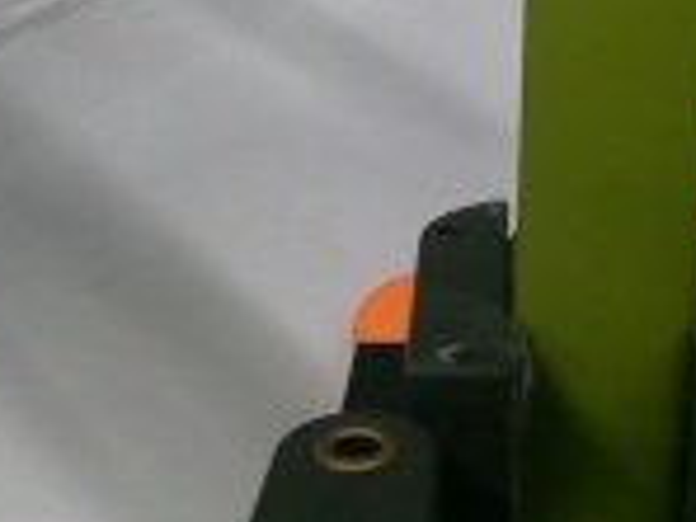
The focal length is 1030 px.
Question: I need to know which is nearer the camera, pixel x=594, y=72 or pixel x=185, y=467.
(A) pixel x=185, y=467
(B) pixel x=594, y=72
Answer: B

Question: Compute the depth of pixel x=336, y=134 in camera coordinates.
(A) 1472 millimeters
(B) 465 millimeters
(C) 261 millimeters
(D) 827 millimeters
Answer: C

Question: Tell me how far into the scene pixel x=261, y=331 sits, measured from the camera.
(A) 223 millimeters
(B) 81 millimeters
(C) 49 millimeters
(D) 134 millimeters
Answer: A

Question: Now find how far pixel x=482, y=166 is from pixel x=185, y=467.
(A) 312 millimeters
(B) 551 millimeters
(C) 177 millimeters
(D) 100 millimeters
Answer: D

Question: Depth reading at pixel x=242, y=350?
(A) 220 millimeters
(B) 319 millimeters
Answer: A

Question: How far into the scene is pixel x=482, y=166, counting from the camera?
(A) 249 millimeters
(B) 1070 millimeters
(C) 2218 millimeters
(D) 516 millimeters
Answer: A

Question: Measure the straight-line distance from pixel x=336, y=134 to pixel x=594, y=72.
(A) 55 millimeters
(B) 102 millimeters
(C) 190 millimeters
Answer: C

